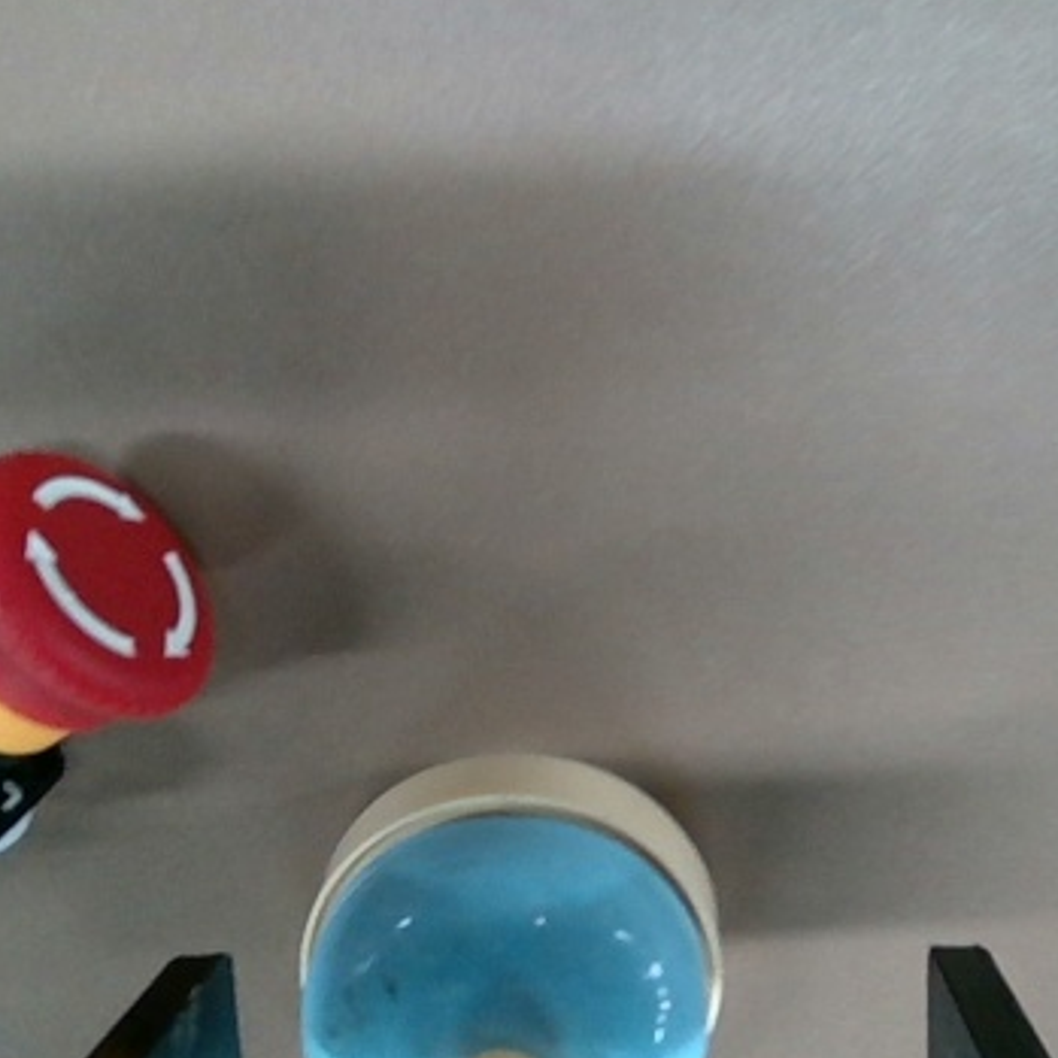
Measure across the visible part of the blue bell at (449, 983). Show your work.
True size ≈ 5.9 cm
Endpoints: (298, 983), (723, 983)
Apparent size = 723 - 298 = 425 px
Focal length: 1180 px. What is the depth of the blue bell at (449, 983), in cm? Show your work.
Distance = focal length × true size / apparent size = 1180 × 5.9 / 425 = 16.4 cm
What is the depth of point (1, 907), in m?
0.182
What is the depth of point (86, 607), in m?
0.141
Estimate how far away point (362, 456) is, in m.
0.162
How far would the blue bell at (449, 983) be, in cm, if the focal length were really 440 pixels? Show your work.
Distance = focal length × true size / apparent size = 440 × 5.9 / 425 = 6.1 cm
